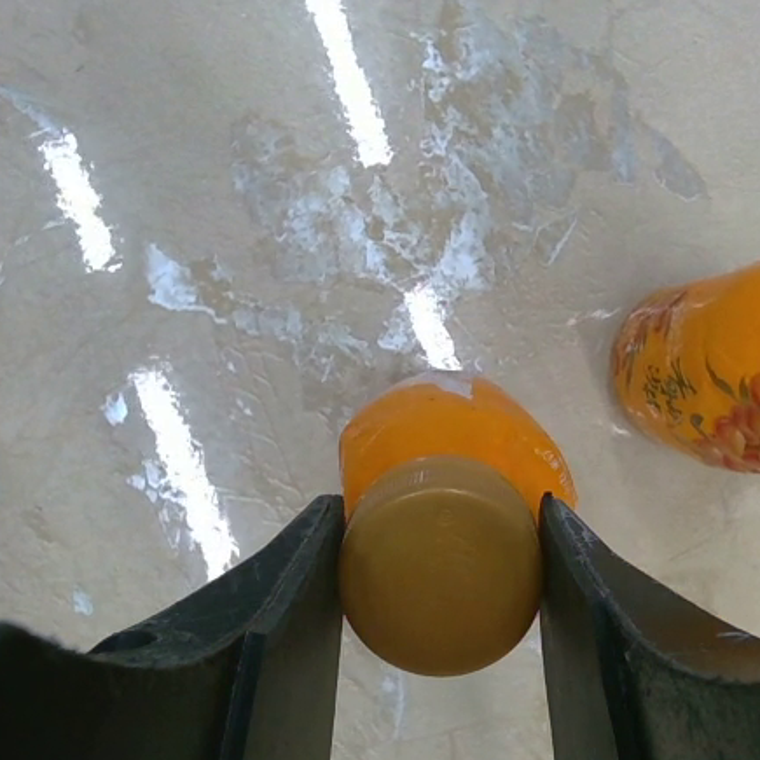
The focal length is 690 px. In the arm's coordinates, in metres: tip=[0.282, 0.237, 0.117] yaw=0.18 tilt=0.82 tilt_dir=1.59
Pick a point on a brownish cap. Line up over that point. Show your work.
Brownish cap: pixel (441, 568)
Spot straight below the gripper: (442, 512)
Offset right in the image ≈ -0.003 m
Offset up in the image ≈ -0.008 m
Image right, in the arm's axes = (cos(yaw), sin(yaw)) = (cos(0.18), sin(0.18)) = (0.984, 0.179)
Image up, in the arm's axes = (-sin(yaw), cos(yaw)) = (-0.179, 0.984)
Move = offset right × image right + offset up × image up = -0.003 × (0.984, 0.179) + (-0.008) × (-0.179, 0.984) = (-0.002, -0.008) m
New position = tip + move = (0.282, 0.237) + (-0.002, -0.008) = (0.280, 0.229) m
Distance to move = √((-0.002)² + (-0.008)²) = 0.008 m
Lined up already (within 0.02 m)? 0.008 < 0.02, so yes
